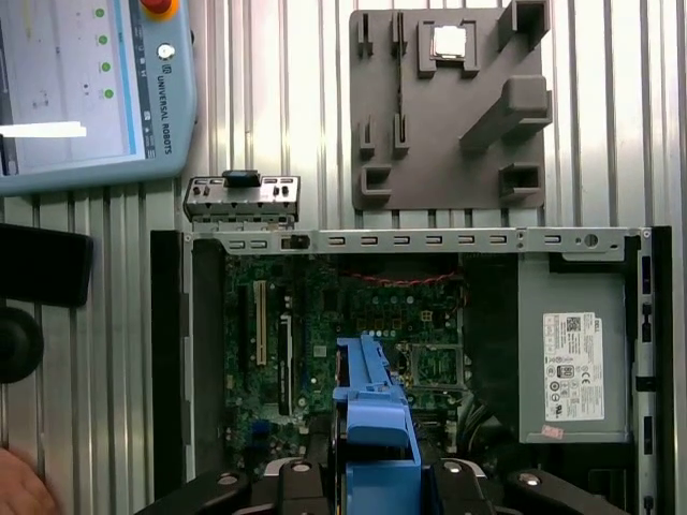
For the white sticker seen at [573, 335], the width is 1.7 in.
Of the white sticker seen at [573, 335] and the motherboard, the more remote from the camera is the motherboard.
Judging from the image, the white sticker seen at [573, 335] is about 3.0 in long.
